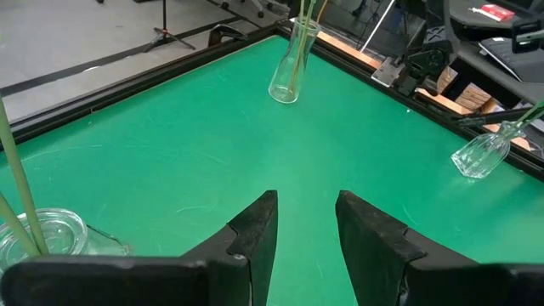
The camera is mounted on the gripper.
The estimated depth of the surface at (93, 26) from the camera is 82 inches.
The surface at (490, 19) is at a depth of 37 inches.
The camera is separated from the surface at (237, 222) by 3 inches.
